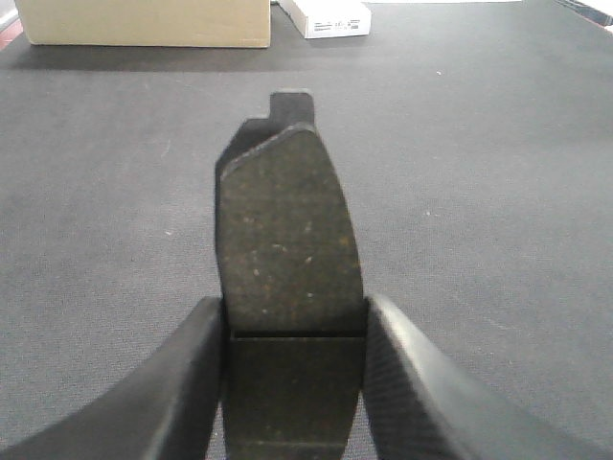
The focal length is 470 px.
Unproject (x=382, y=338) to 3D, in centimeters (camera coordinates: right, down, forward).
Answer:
(1.8, 2.7, 10.1)

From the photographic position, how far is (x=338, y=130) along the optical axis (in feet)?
2.194

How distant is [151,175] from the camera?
22.34 inches

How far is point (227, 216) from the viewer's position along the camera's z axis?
11.3 cm

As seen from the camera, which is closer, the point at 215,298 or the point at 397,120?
the point at 215,298

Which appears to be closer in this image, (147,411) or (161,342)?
(147,411)

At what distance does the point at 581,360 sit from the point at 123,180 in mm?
491

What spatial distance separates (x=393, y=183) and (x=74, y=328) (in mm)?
369

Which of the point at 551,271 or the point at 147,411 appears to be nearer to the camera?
the point at 147,411

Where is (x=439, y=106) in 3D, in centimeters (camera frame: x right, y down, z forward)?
(22.2, -15.9, 73.7)

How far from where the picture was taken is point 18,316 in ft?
1.308

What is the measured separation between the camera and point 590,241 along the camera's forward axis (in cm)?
48.8

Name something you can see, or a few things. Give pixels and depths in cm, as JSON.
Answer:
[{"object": "charcoal conveyor", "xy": [499, 192], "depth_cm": 55.6}]

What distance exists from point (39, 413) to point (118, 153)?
1.150ft

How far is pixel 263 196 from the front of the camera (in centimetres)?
11.2

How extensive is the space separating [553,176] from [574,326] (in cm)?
24.1

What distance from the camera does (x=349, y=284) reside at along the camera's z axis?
11.6cm

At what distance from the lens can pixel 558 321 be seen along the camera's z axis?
40.6 centimetres
